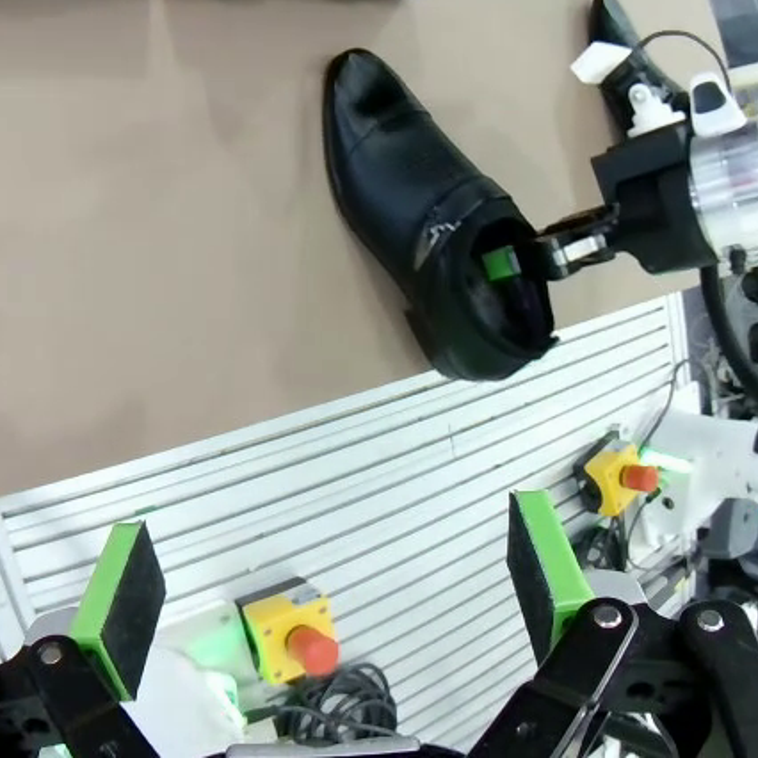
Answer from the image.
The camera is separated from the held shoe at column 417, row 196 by 44 cm.
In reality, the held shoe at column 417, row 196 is 10 cm wide.
